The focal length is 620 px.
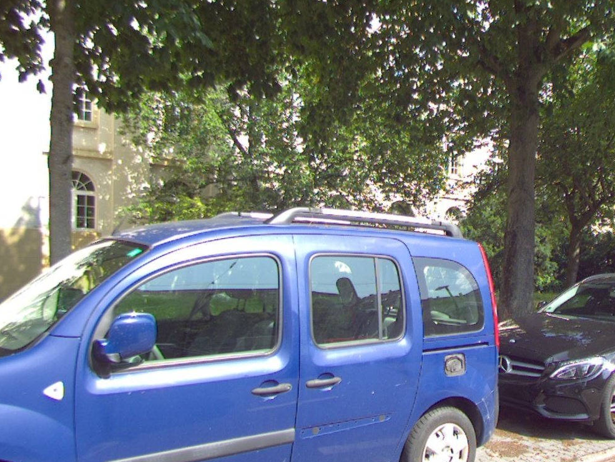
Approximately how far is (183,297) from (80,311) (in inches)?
19.2

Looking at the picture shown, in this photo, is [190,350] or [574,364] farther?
[574,364]

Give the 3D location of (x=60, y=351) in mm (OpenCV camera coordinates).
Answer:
(-1069, 515, 2863)

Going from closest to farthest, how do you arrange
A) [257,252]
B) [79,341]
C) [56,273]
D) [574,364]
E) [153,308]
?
1. [79,341]
2. [153,308]
3. [257,252]
4. [56,273]
5. [574,364]

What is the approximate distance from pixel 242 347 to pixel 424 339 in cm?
115

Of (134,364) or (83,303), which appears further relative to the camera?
(134,364)

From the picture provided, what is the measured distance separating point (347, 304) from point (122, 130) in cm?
2304

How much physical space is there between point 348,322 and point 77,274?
1813mm

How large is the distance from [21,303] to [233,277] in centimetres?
132

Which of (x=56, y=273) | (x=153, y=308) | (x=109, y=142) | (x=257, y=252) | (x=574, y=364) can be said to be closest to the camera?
(x=153, y=308)

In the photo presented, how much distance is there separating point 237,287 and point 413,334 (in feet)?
4.56

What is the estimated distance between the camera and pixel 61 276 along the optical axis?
4.25 meters

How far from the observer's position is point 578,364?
5.45 meters

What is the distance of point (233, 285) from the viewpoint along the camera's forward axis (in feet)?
15.0

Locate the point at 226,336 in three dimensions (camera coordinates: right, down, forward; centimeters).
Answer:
(-56, 71, 445)

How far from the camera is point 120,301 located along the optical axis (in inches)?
122

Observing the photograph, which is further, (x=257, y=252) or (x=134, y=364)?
(x=134, y=364)

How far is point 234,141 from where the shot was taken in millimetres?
25055

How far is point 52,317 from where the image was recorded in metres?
3.05

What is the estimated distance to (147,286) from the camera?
10.3ft

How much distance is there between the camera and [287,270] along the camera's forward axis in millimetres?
3490

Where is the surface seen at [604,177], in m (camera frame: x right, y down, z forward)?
(9.13, -1.62, 18.22)

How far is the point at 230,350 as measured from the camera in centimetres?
418
